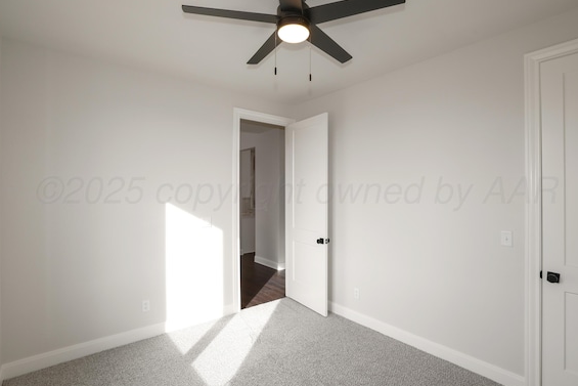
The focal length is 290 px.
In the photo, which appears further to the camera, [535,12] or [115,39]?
[115,39]

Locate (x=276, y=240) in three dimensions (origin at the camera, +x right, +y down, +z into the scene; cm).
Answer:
(-23, 88, 551)

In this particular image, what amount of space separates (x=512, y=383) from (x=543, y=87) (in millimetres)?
2151

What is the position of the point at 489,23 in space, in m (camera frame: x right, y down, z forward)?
(1.44, -1.22, 2.06)

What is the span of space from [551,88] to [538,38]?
0.38 meters

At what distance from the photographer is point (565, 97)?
1932mm

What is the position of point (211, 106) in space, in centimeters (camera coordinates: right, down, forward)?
(-88, -97, 333)

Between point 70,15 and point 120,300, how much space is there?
2.34m

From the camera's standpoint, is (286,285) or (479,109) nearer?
(479,109)

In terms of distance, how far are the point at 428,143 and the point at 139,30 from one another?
100 inches

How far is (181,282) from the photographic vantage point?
3.13m

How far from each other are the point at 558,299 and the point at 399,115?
1905mm

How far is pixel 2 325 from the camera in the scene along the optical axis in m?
2.30

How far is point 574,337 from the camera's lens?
1.90m

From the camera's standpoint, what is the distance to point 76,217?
259 centimetres

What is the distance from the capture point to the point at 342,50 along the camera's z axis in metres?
1.85

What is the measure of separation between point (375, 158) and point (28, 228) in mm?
3143

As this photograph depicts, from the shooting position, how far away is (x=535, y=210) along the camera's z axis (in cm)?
203

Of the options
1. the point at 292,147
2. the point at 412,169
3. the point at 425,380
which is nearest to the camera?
the point at 425,380

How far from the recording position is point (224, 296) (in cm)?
344

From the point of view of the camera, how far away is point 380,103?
3.03m

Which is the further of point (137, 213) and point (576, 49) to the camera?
point (137, 213)

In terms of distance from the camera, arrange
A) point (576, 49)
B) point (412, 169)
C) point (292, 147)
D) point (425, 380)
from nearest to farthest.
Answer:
point (576, 49)
point (425, 380)
point (412, 169)
point (292, 147)
